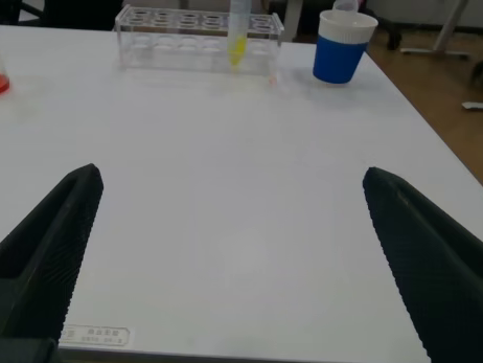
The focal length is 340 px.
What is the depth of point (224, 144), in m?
0.387
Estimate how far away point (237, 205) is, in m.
0.318
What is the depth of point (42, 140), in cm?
37.7
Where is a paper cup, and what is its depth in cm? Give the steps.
Pixel: (346, 26)
Endpoints: (317, 44), (364, 50)
Size in pixels = √((364 - 317)² + (50 - 44)²) = 47 px
Real size ≈ 6.4 cm
Distance = focal length · real size / size in pixels = 340 · 6.4 / 47 = 46.3 cm
